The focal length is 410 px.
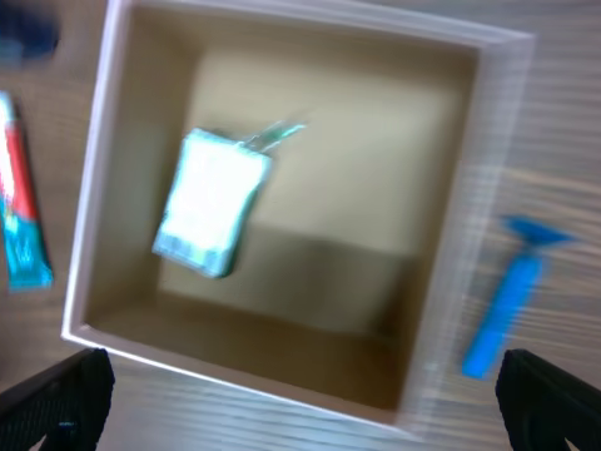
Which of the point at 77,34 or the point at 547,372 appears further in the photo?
the point at 77,34

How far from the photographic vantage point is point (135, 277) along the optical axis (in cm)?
27.6

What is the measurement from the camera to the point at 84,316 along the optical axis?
0.222 meters

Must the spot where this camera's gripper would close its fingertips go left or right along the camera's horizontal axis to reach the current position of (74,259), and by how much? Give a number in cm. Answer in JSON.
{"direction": "left", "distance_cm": 11.7}

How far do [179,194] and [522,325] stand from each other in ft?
0.832

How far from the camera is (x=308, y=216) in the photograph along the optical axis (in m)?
0.294

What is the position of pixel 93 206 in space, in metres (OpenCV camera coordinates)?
(-0.108, -0.010, 0.210)

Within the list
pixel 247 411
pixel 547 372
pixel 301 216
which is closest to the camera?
pixel 547 372

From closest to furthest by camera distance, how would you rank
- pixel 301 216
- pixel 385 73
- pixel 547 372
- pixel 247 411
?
1. pixel 547 372
2. pixel 385 73
3. pixel 301 216
4. pixel 247 411

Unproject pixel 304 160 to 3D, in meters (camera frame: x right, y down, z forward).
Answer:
(0.003, -0.046, 0.291)

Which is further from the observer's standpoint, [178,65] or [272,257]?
[272,257]

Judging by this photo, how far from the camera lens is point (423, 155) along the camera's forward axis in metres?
0.280

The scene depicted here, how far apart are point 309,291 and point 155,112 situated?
0.160 metres

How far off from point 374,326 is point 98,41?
297 millimetres

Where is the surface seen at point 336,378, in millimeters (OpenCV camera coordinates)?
(20, 87, 230)

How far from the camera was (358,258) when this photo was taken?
29.2 centimetres

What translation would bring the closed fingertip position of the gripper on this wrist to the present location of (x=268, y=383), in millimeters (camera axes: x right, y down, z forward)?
(-16, 48, 117)

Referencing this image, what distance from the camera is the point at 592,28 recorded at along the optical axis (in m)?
0.259

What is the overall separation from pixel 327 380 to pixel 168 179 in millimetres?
174

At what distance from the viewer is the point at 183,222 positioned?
0.278m

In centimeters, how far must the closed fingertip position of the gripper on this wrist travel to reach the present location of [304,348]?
17.6

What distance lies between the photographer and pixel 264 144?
292 mm

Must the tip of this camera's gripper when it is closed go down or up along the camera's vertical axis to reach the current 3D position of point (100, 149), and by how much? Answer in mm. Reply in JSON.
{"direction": "up", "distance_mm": 73}

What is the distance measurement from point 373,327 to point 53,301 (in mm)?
258

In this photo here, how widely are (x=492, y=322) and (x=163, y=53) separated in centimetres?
27.1

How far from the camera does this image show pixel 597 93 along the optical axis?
0.859 feet

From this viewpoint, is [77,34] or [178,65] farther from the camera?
[77,34]
